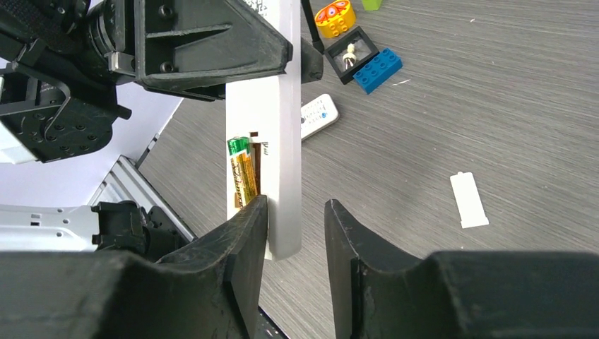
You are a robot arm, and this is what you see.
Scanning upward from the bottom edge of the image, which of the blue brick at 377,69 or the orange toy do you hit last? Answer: the orange toy
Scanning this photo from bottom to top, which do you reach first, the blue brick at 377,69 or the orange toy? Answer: the blue brick
